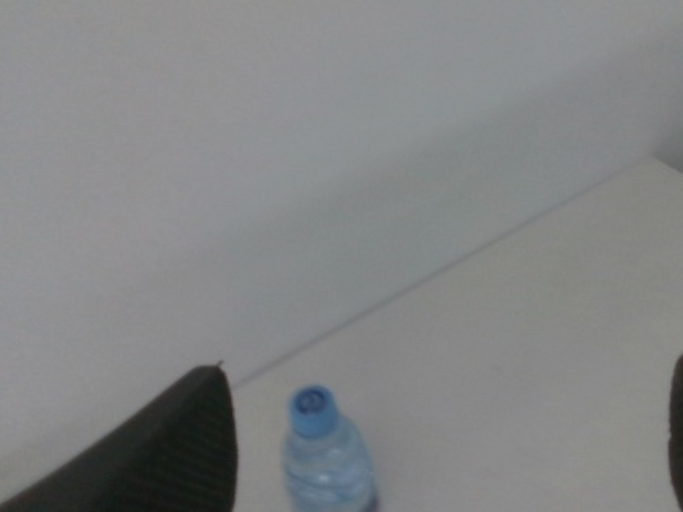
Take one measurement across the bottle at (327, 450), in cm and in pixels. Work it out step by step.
Actual size ≈ 5.8 cm
Opposite edges: (282, 457), (364, 445)
Apparent size = √((364 − 282)² + (457 − 445)²) = 83 px
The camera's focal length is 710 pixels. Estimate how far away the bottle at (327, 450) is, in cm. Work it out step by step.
Depth = focal length × actual size ÷ apparent size = 710 × 5.8 ÷ 83 = 49.6 cm
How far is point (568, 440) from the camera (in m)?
0.644
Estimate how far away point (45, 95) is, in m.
0.443
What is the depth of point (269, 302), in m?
0.675
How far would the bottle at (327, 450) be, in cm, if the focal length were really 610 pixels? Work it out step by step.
Depth = focal length × actual size ÷ apparent size = 610 × 5.8 ÷ 83 = 42.6 cm
